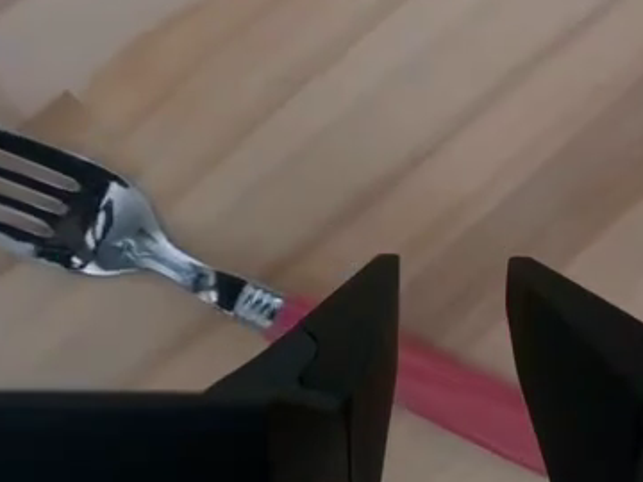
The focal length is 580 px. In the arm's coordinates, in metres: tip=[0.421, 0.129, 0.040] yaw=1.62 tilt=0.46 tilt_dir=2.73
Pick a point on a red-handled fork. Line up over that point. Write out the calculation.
Red-handled fork: at (138, 247)
Where the gripper would land: (410, 269)
Error right in the picture: about -0.067 m
Error up in the picture: about 0.007 m
Picture right, in the arm's axes = (cos(yaw), sin(yaw)) = (cos(1.62), sin(1.62)) = (-0.049, 0.999)
Picture up, in the arm's axes = (-sin(yaw), cos(yaw)) = (-0.999, -0.049)
Move = error right * picture right + error up * picture up = -0.067 * (-0.049, 0.999) + 0.007 * (-0.999, -0.049) = (-0.004, -0.067) m
Goal = tip + move = (0.421, 0.129) + (-0.004, -0.067) = (0.417, 0.062) m
Distance to move = sqrt((-0.004)^2 + (-0.067)^2) = 0.067 m
Already lined up (within 0.02 m)? 0.067 >= 0.02, so no
